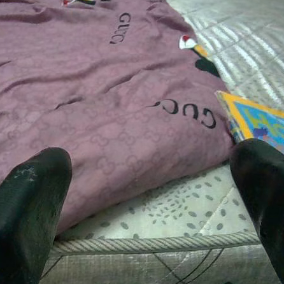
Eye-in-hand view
> what is distance between the surface at column 278, row 96 and the surface at column 226, row 188
(a) 472 millimetres
(b) 258 millimetres
(b) 258 millimetres
> What's the z-distance of the surface at column 9, row 188 from the camera?
(a) 124 millimetres
(b) 34 millimetres
(c) 235 millimetres
(d) 65 millimetres
(d) 65 millimetres
> Could you figure out which of the surface at column 43, row 86 and the surface at column 226, row 188 is farther away?
(a) the surface at column 43, row 86
(b) the surface at column 226, row 188
(a) the surface at column 43, row 86
